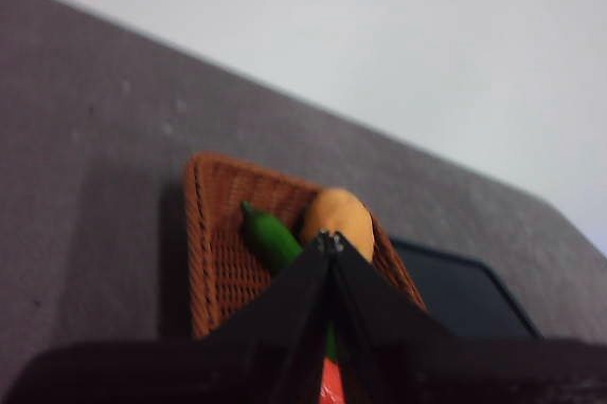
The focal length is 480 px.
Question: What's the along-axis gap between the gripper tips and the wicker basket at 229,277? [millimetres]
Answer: around 200 millimetres

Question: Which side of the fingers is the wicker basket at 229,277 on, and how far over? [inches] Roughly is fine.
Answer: left: 3 inches

